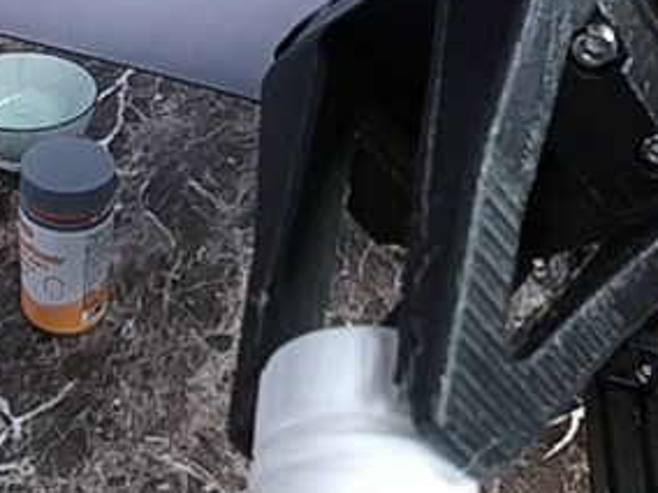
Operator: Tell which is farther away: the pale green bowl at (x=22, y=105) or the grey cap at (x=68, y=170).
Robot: The pale green bowl, I'd say.
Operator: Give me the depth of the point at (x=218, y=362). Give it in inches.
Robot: Around 18.4 inches.
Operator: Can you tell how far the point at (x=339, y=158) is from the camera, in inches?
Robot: It's 5.5 inches away.
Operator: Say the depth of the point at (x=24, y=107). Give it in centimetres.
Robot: Maybe 57.3 centimetres.
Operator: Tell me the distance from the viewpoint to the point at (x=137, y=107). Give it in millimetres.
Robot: I'd estimate 657 millimetres.
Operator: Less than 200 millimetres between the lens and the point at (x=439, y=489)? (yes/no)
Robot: Yes.
